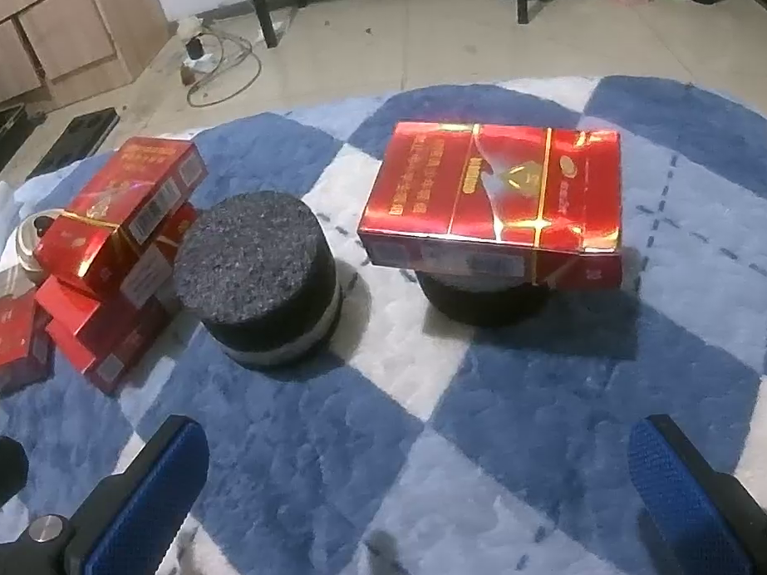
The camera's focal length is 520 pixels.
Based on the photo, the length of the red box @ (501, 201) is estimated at 92 mm.
